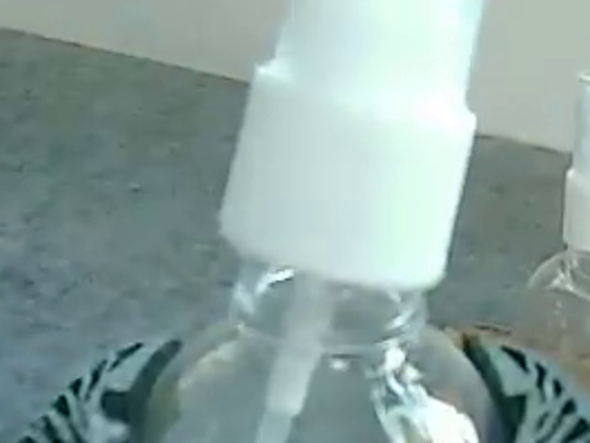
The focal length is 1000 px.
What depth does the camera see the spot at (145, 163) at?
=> 48.2cm
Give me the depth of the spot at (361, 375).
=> 9.4cm
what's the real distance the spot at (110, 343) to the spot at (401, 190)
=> 30.1cm
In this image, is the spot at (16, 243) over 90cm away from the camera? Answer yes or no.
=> No
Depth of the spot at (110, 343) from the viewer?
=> 37.5cm
